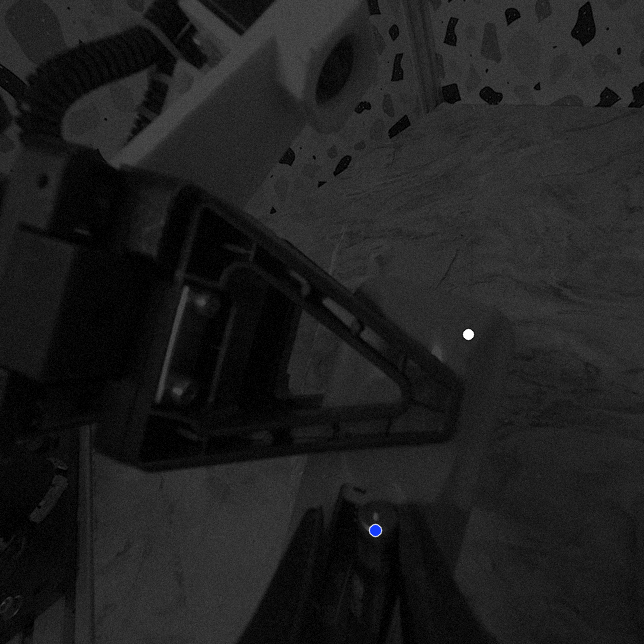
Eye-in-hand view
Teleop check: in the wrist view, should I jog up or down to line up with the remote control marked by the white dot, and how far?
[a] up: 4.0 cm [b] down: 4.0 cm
[a] up: 4.0 cm
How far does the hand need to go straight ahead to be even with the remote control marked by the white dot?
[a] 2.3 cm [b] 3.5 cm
[a] 2.3 cm
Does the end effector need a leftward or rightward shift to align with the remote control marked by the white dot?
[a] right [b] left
[a] right
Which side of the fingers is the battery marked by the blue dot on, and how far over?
Right: 0.4 cm
